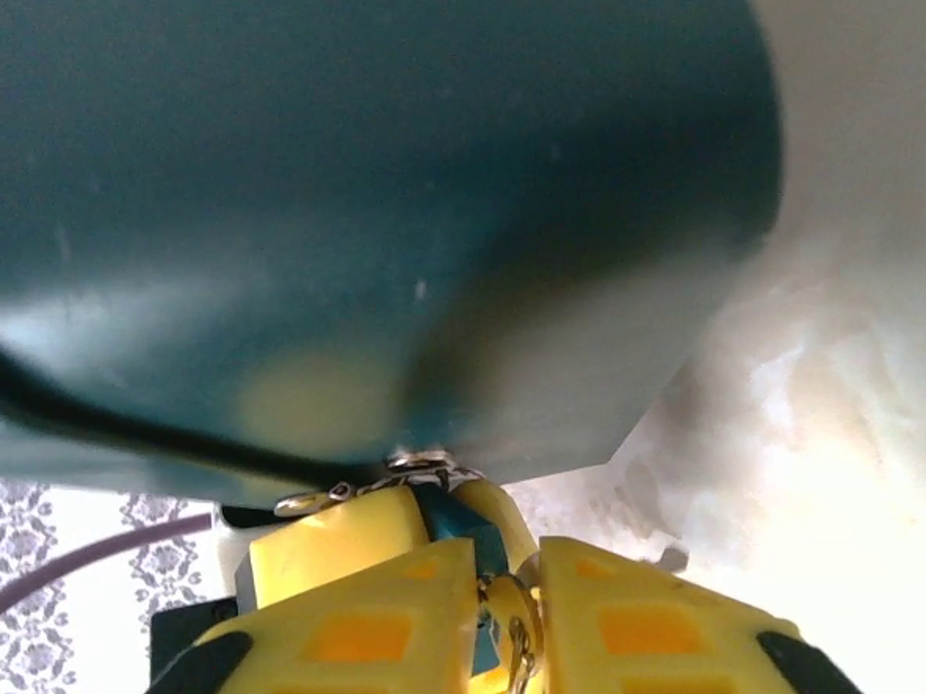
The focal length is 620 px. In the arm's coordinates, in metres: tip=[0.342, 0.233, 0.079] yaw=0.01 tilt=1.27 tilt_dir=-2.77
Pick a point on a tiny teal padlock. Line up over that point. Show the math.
Tiny teal padlock: at (456, 525)
Going straight down, the gripper lands at: (872, 445)
Offset right in the picture ≈ -0.009 m
Offset up in the picture ≈ -0.001 m
Picture right, in the arm's axes = (cos(yaw), sin(yaw)) = (cos(0.01), sin(0.01)) = (1.000, 0.010)
Picture up, in the arm's axes = (-sin(yaw), cos(yaw)) = (-0.010, 1.000)
Move = offset right * picture right + offset up * picture up = -0.009 * (1.000, 0.010) + (-0.001) * (-0.010, 1.000) = (-0.009, -0.001) m
Goal = tip + move = (0.342, 0.233) + (-0.009, -0.001) = (0.333, 0.232) m
Distance to move = sqrt((-0.009)^2 + (-0.001)^2) = 0.009 m
Lined up before the move (within 0.02 m)? 0.009 < 0.02, so yes
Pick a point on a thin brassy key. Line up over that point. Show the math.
Thin brassy key: at (510, 613)
Going straight down, the gripper lands at: (872, 445)
Offset right in the picture ≈ 0.005 m, ignoring height (the point only appears left of the landing spot because of the viewpoint)
Offset up in the picture ≈ -0.007 m
Picture right, in the arm's axes = (cos(yaw), sin(yaw)) = (cos(0.01), sin(0.01)) = (1.000, 0.010)
Picture up, in the arm's axes = (-sin(yaw), cos(yaw)) = (-0.010, 1.000)
Move = offset right * picture right + offset up * picture up = 0.005 * (1.000, 0.010) + (-0.007) * (-0.010, 1.000) = (0.005, -0.007) m
Goal = tip + move = (0.342, 0.233) + (0.005, -0.007) = (0.347, 0.226) m
Distance to move = sqrt(0.005^2 + (-0.007)^2) = 0.009 m
Lined up before the move (within 0.02 m)? 0.009 < 0.02, so yes
